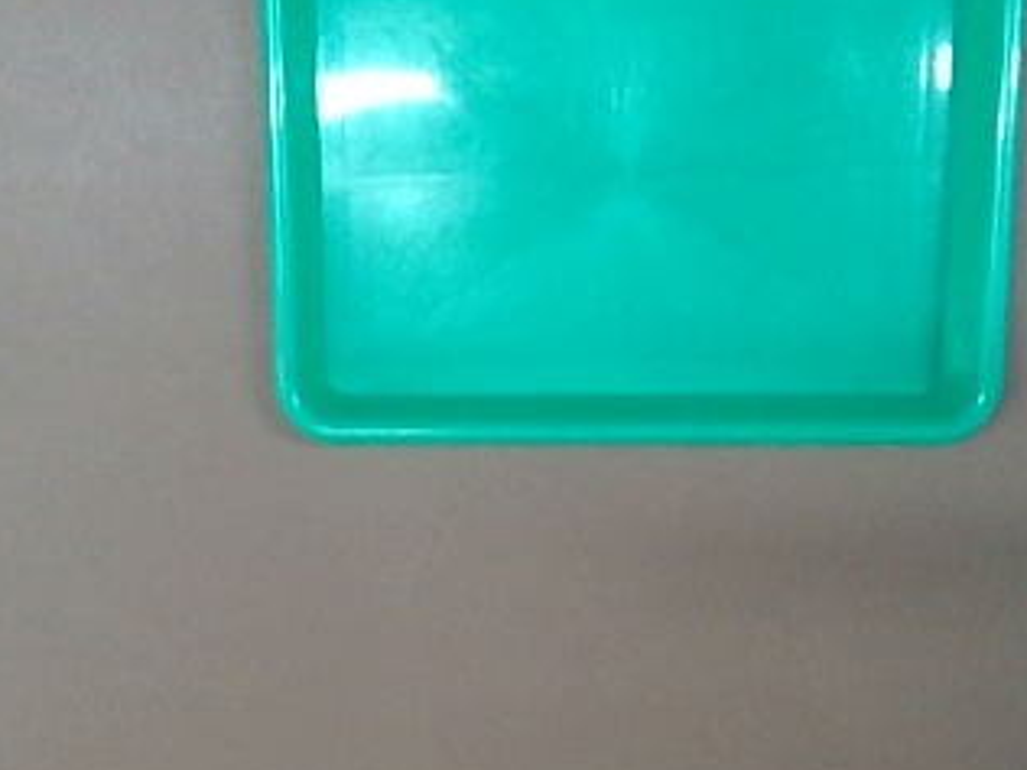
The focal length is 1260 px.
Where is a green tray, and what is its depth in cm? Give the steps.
Pixel: (645, 151)
Opposite edges: (268, 155), (1015, 155)
Span in the image = 1015 - 268 = 747 px
Actual span ≈ 33.6 cm
Depth = focal length · actual span / span in the image = 1260 · 33.6 / 747 = 56.7 cm
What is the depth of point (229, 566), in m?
0.646
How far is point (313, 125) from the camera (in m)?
0.596
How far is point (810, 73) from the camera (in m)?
0.577
